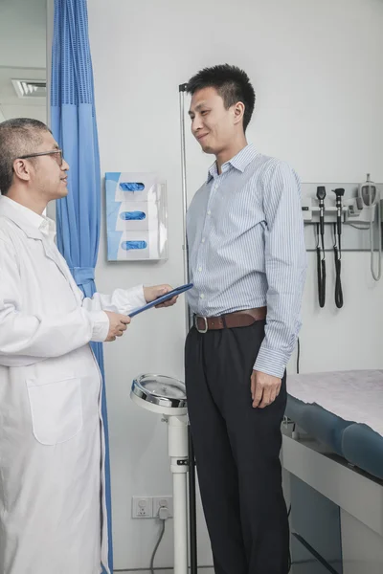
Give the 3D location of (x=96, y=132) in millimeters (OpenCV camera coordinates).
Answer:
(-401, -652, 2443)

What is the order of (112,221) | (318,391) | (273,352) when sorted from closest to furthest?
(273,352)
(318,391)
(112,221)

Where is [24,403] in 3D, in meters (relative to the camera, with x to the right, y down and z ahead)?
(-0.44, 0.31, 1.53)

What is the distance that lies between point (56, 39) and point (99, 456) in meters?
1.72

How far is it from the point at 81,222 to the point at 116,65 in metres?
0.83

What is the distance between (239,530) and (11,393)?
76cm

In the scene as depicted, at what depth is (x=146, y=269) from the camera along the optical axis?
2646mm

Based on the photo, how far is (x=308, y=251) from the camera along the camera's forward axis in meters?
2.74

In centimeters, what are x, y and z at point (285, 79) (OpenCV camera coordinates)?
(45, -98, 275)

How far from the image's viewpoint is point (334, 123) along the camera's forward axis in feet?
9.11

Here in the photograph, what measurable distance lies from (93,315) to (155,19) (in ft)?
5.53

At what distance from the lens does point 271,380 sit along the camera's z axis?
4.99 feet

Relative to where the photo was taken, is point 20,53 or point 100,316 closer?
point 100,316

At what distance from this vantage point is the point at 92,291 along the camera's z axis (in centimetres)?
235

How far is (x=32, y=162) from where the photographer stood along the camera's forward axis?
1777 millimetres

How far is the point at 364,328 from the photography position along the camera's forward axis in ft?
9.09

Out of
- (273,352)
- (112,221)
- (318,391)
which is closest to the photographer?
(273,352)

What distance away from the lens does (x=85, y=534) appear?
5.20ft

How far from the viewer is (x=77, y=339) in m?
1.59

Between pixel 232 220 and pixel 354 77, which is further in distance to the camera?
pixel 354 77

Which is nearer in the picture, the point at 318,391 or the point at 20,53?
the point at 318,391

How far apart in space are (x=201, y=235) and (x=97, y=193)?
0.78 metres

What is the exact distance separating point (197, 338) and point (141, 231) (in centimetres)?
100
